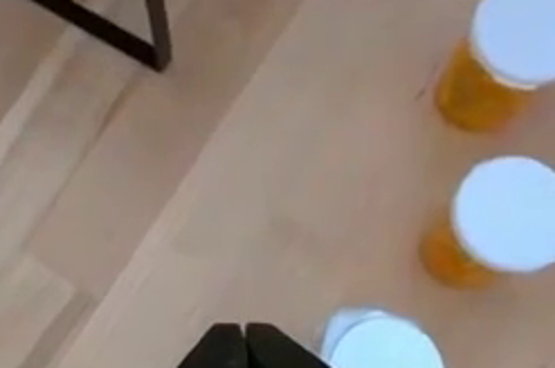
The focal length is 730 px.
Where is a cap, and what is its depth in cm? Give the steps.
Position in the image: (515, 205)
Opposite edges: (515, 158), (515, 272)
Apparent size = 272 − 158 = 114 px
Real size ≈ 4.4 cm
Distance = focal length × real size ÷ apparent size = 730 × 4.4 ÷ 114 = 28.2 cm
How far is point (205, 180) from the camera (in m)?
0.35
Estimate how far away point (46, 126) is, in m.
0.36
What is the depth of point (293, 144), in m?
0.35
